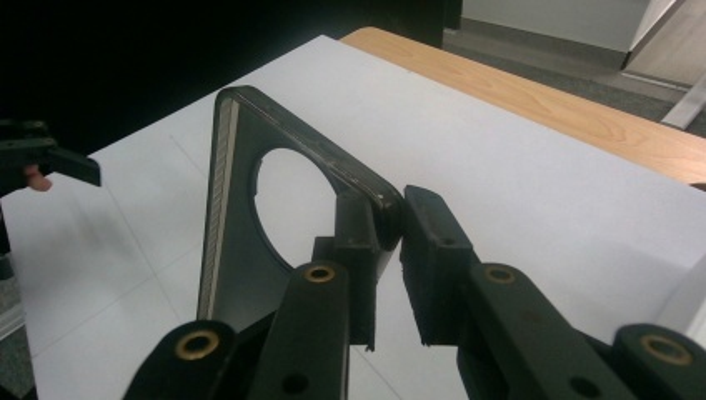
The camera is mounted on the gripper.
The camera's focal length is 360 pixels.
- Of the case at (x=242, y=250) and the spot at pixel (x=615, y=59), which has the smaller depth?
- The case at (x=242, y=250).
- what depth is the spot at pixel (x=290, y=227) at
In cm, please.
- 35 cm.
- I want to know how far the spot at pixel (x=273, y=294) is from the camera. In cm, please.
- 16 cm.
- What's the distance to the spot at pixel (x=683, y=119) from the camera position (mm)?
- 1197 mm.
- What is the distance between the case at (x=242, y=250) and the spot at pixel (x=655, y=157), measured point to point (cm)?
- 42 cm.
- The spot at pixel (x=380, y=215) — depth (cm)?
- 10 cm.
